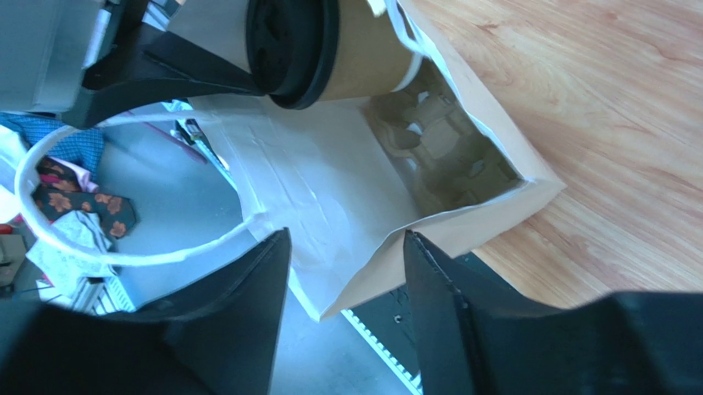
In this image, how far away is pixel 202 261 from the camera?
589mm

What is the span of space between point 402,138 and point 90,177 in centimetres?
75.5

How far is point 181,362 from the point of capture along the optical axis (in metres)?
0.057

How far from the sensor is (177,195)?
2.079 ft

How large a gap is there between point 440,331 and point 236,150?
0.176m

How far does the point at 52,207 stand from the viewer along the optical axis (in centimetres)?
72.8

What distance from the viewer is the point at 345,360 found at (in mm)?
449

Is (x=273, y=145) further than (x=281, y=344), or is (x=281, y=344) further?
(x=281, y=344)

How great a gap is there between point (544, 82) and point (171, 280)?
63.8cm

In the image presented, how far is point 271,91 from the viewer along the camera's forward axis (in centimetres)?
21.1

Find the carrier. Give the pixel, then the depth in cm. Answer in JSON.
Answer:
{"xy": [437, 148], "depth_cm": 35.4}

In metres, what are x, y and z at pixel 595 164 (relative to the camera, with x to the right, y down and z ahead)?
(0.236, -0.030, 0.334)

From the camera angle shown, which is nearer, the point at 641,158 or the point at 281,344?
the point at 641,158

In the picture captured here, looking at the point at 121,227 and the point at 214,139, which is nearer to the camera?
the point at 214,139

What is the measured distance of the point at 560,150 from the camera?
348mm

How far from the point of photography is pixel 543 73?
0.359 m

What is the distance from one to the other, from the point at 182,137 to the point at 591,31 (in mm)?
606

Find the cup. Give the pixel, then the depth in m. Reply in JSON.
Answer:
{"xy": [330, 49], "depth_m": 0.189}

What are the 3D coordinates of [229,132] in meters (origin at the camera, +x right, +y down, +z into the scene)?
(-0.075, -0.041, 0.225)
